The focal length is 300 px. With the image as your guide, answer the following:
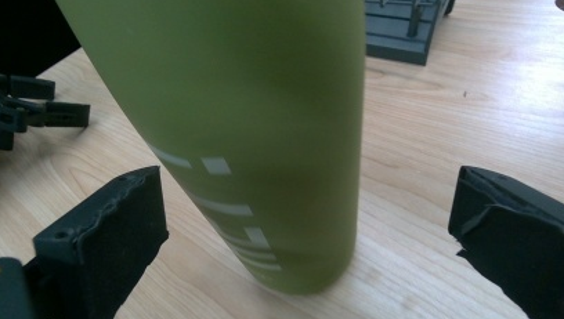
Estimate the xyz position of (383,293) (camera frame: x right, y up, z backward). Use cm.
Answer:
(5.6, -7.4, -16.6)

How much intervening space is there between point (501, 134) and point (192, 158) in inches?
9.12

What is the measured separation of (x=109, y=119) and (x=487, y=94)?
35.5cm

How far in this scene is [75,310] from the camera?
59 mm

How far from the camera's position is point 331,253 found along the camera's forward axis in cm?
13.4

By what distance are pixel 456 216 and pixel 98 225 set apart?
0.294 feet

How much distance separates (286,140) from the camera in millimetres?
72

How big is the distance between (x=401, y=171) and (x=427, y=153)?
0.025 meters

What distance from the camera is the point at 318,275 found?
0.480 feet

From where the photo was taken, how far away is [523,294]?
6.8 cm

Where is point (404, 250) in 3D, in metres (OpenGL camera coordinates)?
(0.072, -0.054, -0.178)

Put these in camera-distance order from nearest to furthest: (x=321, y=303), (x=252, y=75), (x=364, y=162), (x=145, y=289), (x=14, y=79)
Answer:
(x=252, y=75) < (x=321, y=303) < (x=145, y=289) < (x=364, y=162) < (x=14, y=79)

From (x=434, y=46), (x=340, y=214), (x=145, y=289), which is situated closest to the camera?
(x=340, y=214)

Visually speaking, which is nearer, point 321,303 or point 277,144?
point 277,144

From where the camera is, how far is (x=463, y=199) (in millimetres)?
81

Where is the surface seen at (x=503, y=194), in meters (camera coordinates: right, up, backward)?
(0.053, -0.008, -0.071)

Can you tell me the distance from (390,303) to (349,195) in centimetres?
9.3

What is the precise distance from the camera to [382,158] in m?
0.221

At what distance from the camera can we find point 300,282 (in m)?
0.149

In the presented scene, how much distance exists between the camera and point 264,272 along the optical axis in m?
0.141

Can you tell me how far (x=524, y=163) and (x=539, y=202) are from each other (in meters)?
0.167

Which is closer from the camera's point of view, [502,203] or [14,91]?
[502,203]
